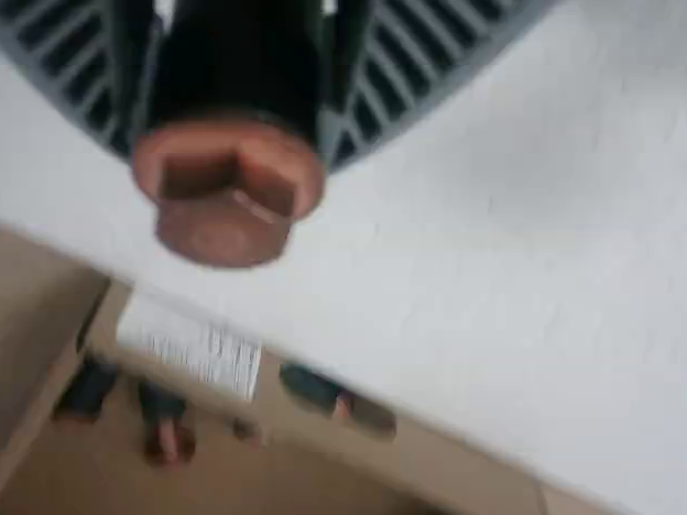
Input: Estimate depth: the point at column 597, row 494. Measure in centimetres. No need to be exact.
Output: Approx. 25 centimetres
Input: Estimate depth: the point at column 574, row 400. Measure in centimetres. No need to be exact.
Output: Approx. 28 centimetres
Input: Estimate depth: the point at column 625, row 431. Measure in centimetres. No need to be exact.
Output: Approx. 26 centimetres
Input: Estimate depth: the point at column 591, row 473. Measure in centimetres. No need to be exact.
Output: Approx. 25 centimetres
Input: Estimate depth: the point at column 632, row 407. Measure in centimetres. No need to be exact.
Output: Approx. 27 centimetres
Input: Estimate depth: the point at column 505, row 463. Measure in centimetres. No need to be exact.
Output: Approx. 26 centimetres
